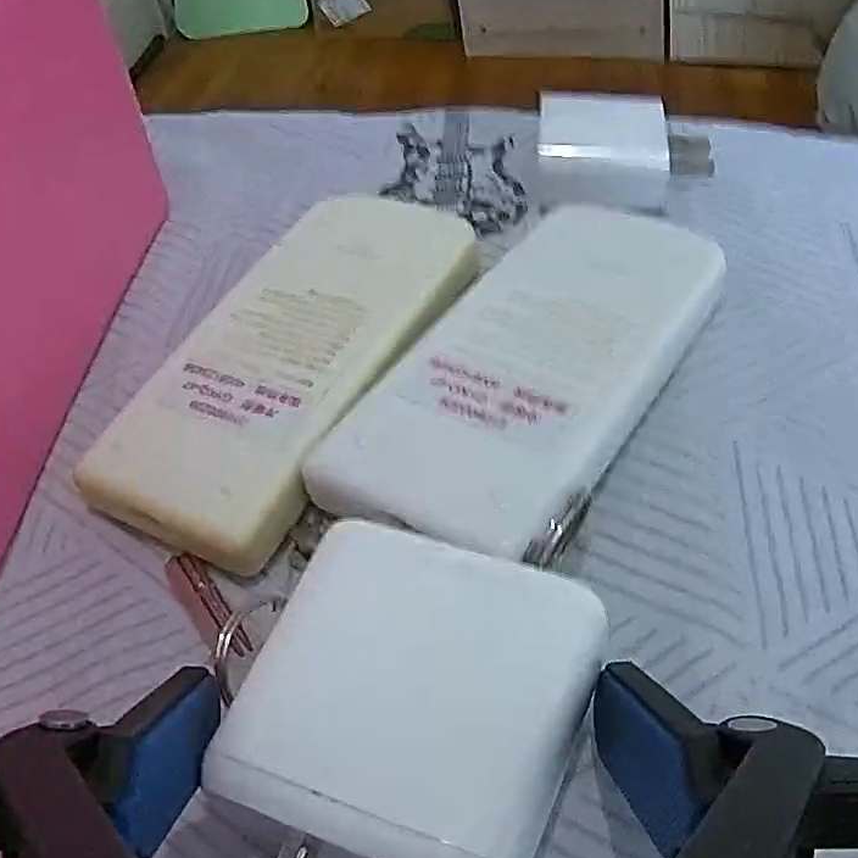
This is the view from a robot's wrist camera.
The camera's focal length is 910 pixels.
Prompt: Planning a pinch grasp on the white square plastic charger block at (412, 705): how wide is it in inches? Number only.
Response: 1.9

